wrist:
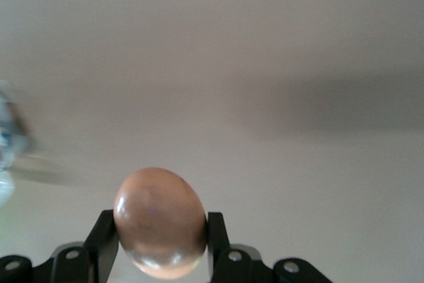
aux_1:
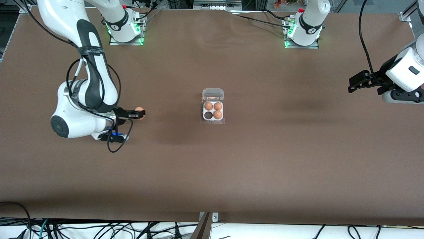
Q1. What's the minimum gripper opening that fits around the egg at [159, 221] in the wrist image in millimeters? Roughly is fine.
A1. Roughly 44 mm

